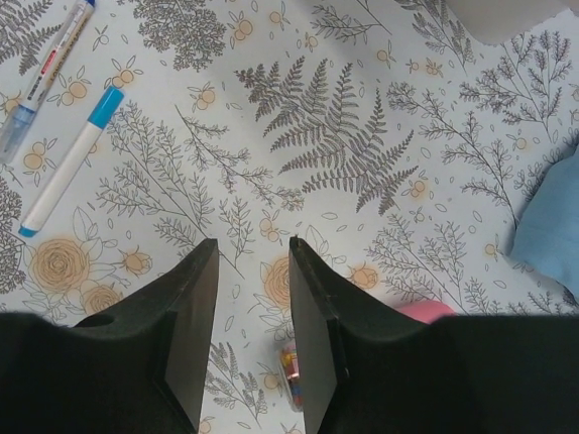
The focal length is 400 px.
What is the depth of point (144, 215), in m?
0.292
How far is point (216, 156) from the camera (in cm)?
29.6
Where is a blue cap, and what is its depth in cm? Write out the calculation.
Pixel: (107, 106)
Edge pixels: (95, 124), (117, 89)
Size in pixels = √((117 − 95)² + (124 − 89)²) = 41 px
True size ≈ 3.0 cm
Distance = focal length × true size ÷ size in pixels = 400 × 3.0 ÷ 41 = 29.3 cm
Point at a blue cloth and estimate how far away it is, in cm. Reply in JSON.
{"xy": [546, 239], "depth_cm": 28.9}
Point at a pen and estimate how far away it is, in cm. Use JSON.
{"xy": [8, 140], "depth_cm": 27.4}
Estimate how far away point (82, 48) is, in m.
0.288
